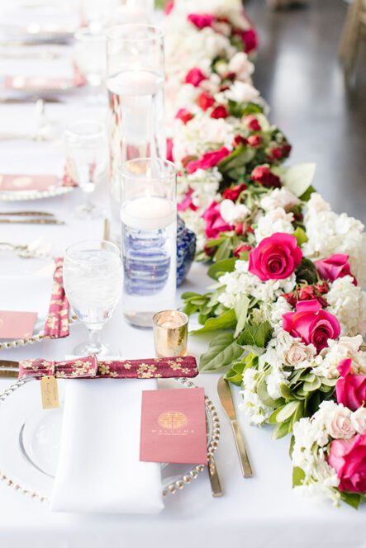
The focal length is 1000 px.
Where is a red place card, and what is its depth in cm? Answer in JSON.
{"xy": [173, 427], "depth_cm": 135.2}
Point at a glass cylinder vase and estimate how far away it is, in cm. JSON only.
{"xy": [135, 96], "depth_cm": 188.4}
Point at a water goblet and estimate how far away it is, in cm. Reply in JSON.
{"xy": [93, 289], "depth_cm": 145.8}
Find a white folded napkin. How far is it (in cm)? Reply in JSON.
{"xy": [104, 450], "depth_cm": 132.3}
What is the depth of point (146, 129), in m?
1.934
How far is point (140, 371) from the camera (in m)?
1.437
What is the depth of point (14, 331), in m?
1.555
